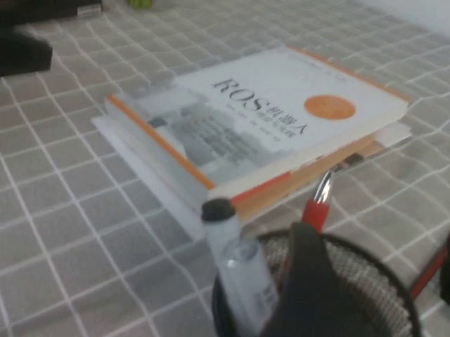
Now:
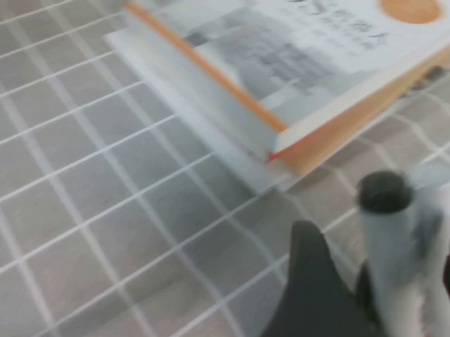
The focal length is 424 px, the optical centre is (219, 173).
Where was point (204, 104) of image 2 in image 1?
[161, 170]
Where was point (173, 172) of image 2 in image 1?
[128, 220]
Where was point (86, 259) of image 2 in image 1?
[45, 280]
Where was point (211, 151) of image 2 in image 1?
[162, 206]
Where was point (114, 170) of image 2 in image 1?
[81, 216]
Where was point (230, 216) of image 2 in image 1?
[169, 254]
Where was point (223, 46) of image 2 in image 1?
[179, 128]
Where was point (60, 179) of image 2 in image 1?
[34, 220]
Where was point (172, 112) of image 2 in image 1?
[137, 176]
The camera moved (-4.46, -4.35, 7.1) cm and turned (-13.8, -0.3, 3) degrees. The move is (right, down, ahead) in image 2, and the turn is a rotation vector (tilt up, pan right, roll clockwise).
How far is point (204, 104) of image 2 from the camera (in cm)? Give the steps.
Same point in image 1: (161, 170)
Lens distortion: small
Corrected for the turn = (161, 170) rotated by (13.8, 0.3, -3) degrees = (159, 69)
Parallax in x = 159 − 204 = -45 px
Pixels from centre = 159 − 219 = -60 px
Depth = (focal length × move right − pixels from centre × move ahead) / parallax = (424 × (-4.46) − (-60) × 7.1) / (-45) = (-1891.04 − (-426)) / (-45) = -1465.04 / (-45) = 32.6 cm
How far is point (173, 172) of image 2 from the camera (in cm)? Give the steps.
Same point in image 1: (128, 220)
Lens distortion: small
Corrected for the turn = (128, 220) rotated by (13.8, 0.3, -3) degrees = (130, 122)
Parallax in y = 122 − 172 = -50 px
Pixels from centre = 122 − 173 = -51 px
Depth = (focal length × move down − pixels from centre × move ahead) / parallax = (424 × (-4.35) − (-51) × 7.1) / (-50) = (-1844.4 − (-362.1)) / (-50) = -1482.3 / (-50) = 29.6 cm
